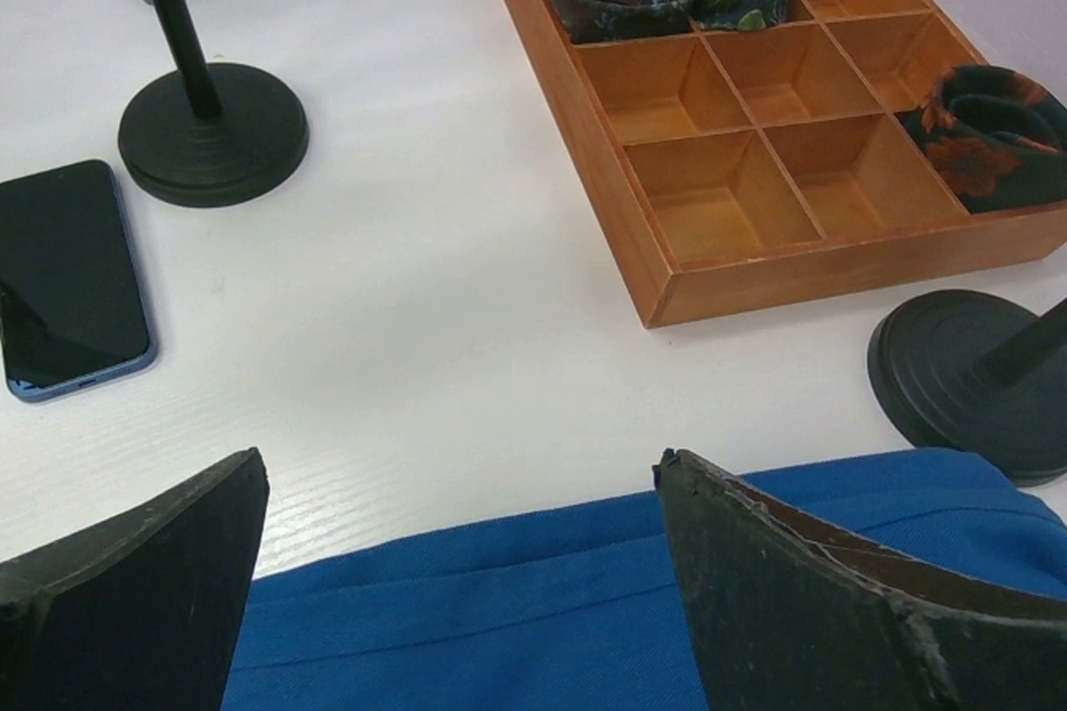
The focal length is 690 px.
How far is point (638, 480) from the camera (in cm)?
33.2
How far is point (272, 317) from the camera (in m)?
0.367
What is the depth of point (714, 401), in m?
0.355
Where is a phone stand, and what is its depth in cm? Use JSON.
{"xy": [211, 123], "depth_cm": 40.7}
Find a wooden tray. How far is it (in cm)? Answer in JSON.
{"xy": [770, 198], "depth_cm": 38.6}
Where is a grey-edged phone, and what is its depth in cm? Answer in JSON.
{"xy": [75, 328], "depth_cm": 35.0}
